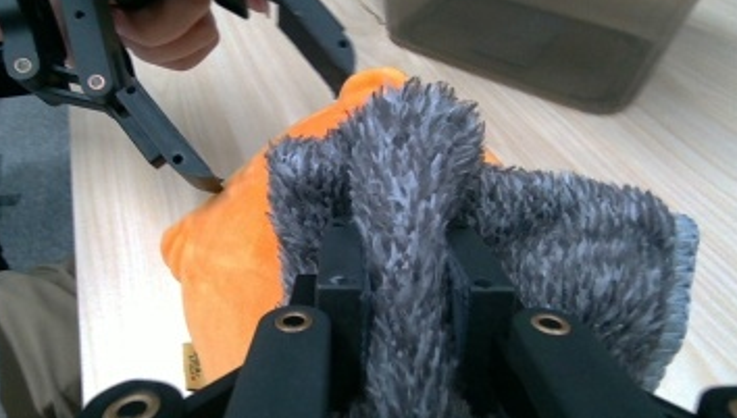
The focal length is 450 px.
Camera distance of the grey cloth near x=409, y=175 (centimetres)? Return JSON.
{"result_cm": 8.3}

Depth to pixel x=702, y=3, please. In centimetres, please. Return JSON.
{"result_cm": 41.5}

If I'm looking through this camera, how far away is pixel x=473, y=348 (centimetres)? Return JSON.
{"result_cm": 7.2}

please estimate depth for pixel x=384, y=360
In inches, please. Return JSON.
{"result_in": 2.8}

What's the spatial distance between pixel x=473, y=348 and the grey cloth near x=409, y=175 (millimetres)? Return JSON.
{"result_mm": 32}

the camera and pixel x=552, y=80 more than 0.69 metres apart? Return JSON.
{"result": false}

